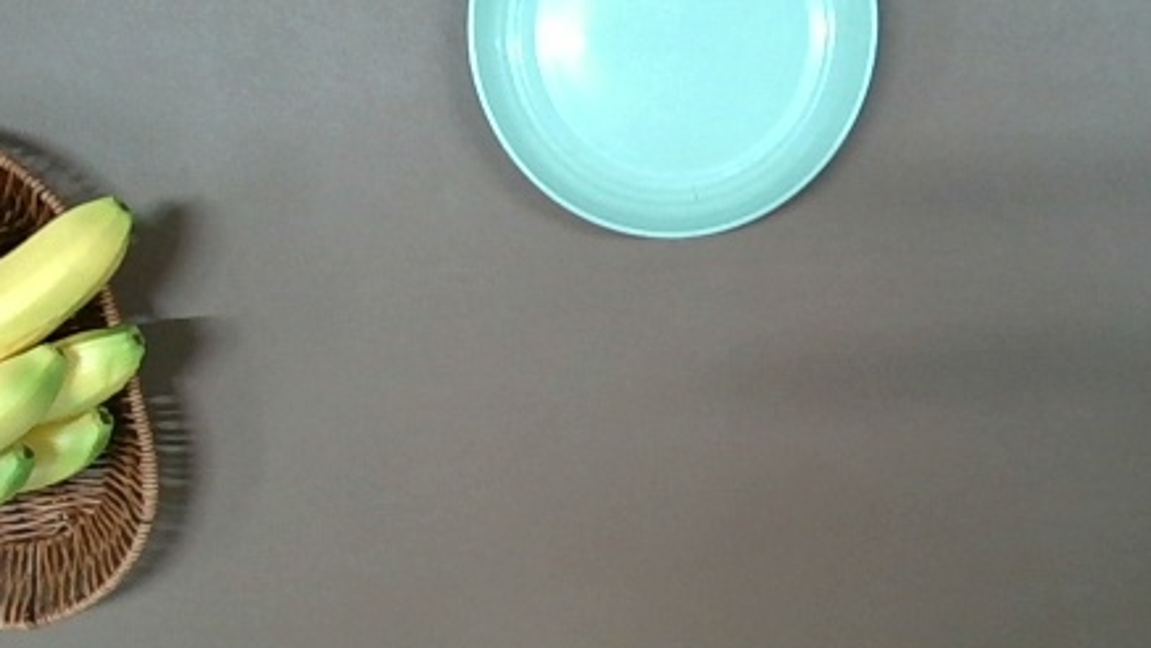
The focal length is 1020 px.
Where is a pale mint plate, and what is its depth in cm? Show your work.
Location: (675, 22)
Endpoints: (467, 25), (878, 25)
Apparent size = 878 - 467 = 411 px
Actual size ≈ 20.1 cm
Depth = focal length × actual size / apparent size = 1020 × 20.1 / 411 = 49.9 cm
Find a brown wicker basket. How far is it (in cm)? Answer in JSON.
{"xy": [22, 559], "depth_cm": 57.6}
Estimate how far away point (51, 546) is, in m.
0.576
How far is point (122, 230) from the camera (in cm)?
49.2
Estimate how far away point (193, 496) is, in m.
0.581
